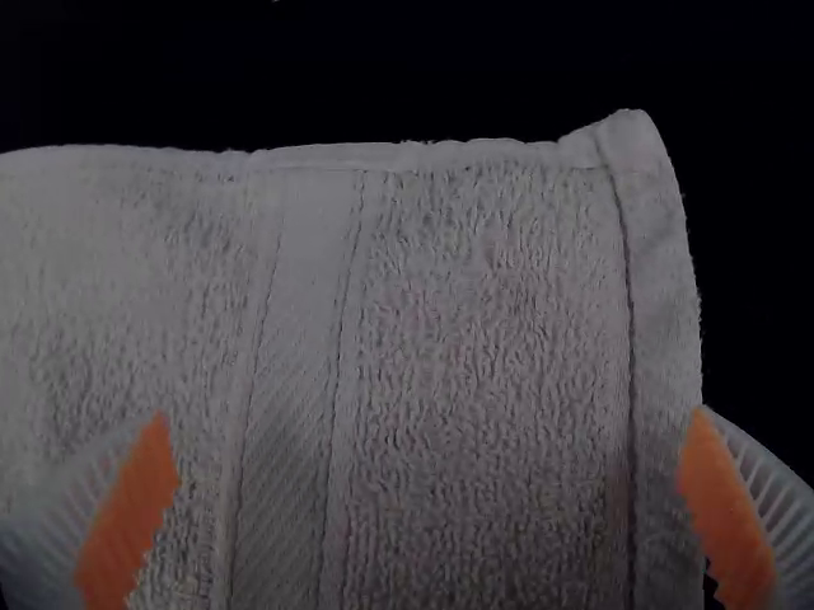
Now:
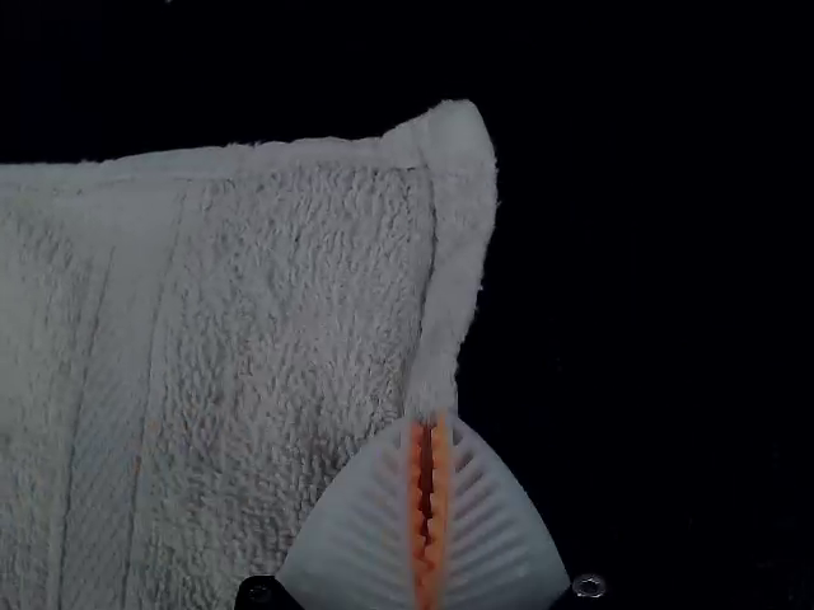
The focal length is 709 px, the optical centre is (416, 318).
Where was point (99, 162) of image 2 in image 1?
[250, 151]
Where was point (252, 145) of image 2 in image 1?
[426, 143]
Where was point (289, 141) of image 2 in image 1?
[464, 140]
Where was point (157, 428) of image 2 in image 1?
[347, 413]
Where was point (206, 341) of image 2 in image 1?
[398, 325]
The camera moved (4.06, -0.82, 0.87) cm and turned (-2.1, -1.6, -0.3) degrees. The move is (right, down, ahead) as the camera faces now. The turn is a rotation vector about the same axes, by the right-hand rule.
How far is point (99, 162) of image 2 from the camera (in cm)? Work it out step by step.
In image 1: (250, 151)
Lens distortion: too large to triangulate
Depth ≈ 15.2 cm
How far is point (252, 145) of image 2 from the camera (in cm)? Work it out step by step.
In image 1: (426, 143)
Lens distortion: too large to triangulate
Depth ≈ 14.3 cm
